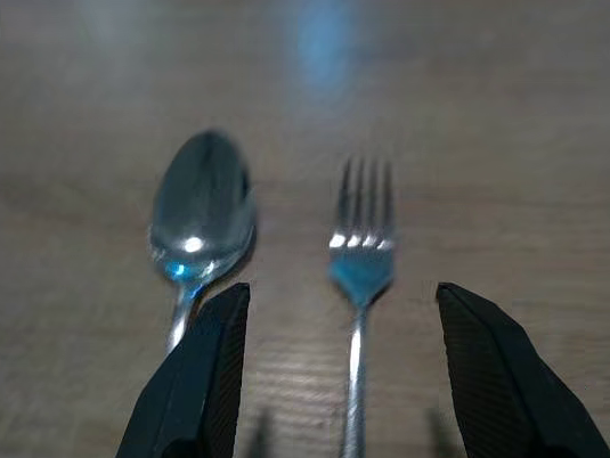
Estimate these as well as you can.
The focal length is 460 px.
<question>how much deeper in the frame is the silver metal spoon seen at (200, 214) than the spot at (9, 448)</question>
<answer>34mm</answer>
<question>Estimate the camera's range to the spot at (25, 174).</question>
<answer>184mm</answer>
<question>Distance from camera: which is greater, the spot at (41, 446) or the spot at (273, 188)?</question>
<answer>The spot at (273, 188)</answer>
